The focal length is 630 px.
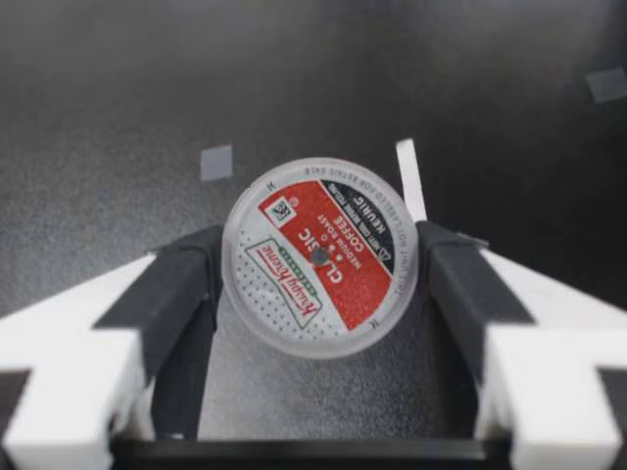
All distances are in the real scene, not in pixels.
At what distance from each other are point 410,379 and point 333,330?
0.170m

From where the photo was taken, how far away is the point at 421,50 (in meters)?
0.354

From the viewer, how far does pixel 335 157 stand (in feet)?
1.097

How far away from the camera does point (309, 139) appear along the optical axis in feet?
1.127

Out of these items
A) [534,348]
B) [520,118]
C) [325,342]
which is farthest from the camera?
[520,118]

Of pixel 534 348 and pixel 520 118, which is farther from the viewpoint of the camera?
pixel 520 118

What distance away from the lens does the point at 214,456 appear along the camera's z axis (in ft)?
0.198

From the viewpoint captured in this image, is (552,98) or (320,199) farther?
(552,98)

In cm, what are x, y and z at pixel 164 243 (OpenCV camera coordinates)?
(-7.9, 0.0, 33.5)

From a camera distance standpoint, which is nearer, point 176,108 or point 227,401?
point 227,401

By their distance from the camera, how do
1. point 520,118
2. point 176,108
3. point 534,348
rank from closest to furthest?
point 534,348, point 520,118, point 176,108

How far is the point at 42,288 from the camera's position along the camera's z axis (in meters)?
0.341

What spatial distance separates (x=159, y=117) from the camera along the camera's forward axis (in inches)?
14.78

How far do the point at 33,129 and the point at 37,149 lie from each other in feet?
0.057

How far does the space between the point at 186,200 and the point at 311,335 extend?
0.793 ft

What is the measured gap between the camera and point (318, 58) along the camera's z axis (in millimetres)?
368

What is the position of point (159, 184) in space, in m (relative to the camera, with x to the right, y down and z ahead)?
(-0.086, -0.034, 0.353)

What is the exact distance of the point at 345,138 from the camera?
0.339 metres

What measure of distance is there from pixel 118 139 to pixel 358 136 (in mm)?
147

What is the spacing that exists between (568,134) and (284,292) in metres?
0.243

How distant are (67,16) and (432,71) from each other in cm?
26.4

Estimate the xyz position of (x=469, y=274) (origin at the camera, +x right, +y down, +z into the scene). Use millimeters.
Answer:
(23, 4, 89)

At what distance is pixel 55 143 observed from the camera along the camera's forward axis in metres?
0.386
